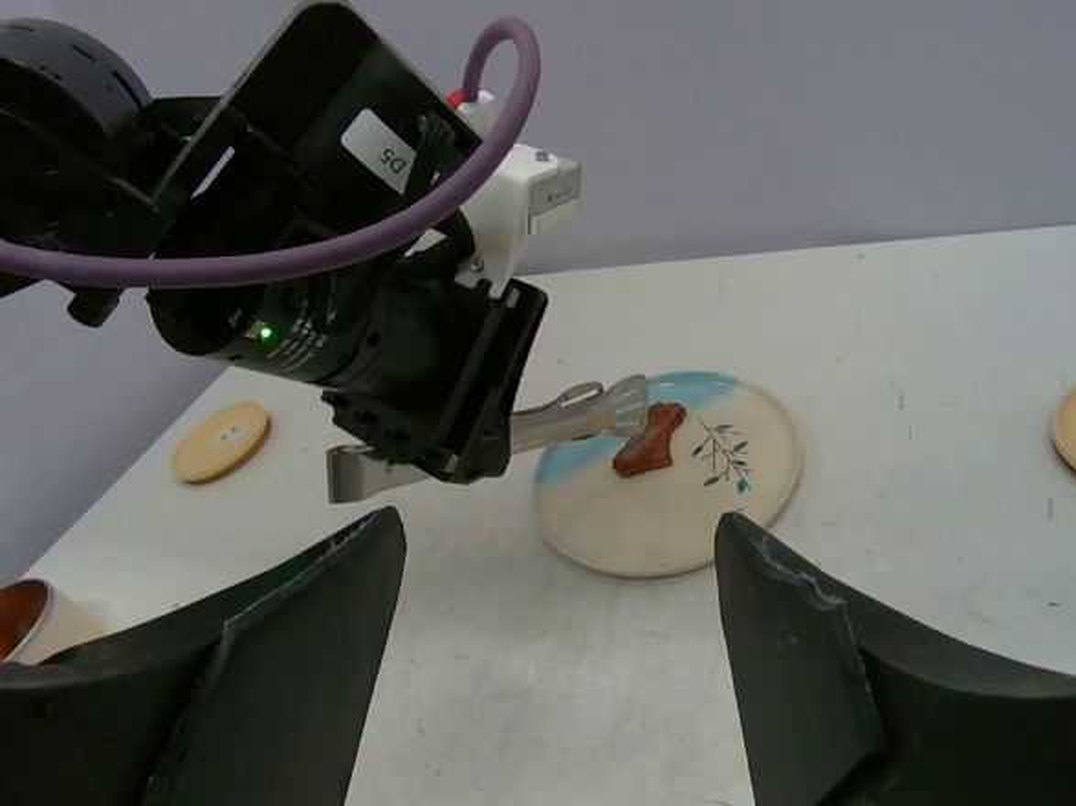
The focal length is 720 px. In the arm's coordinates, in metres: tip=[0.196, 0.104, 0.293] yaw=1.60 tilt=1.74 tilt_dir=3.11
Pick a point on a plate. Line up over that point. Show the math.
Plate: at (649, 522)
Spot straight below the gripper: below the image
Offset right in the image ≈ -0.036 m
Offset up in the image ≈ 0.255 m
Image right, in the arm's axes = (cos(yaw), sin(yaw)) = (cos(1.60), sin(1.60)) = (-0.029, 1.000)
Image up, in the arm's axes = (-sin(yaw), cos(yaw)) = (-1.000, -0.029)
Move = offset right × image right + offset up × image up = -0.036 × (-0.029, 1.000) + 0.255 × (-1.000, -0.029) = (-0.254, -0.043) m
New position = tip + move = (0.196, 0.104) + (-0.254, -0.043) = (-0.058, 0.061) m
Distance to move = √((-0.254)² + (-0.043)²) = 0.258 m
Lined up before moving (within 0.02 m)? 0.258 ≥ 0.02, so no
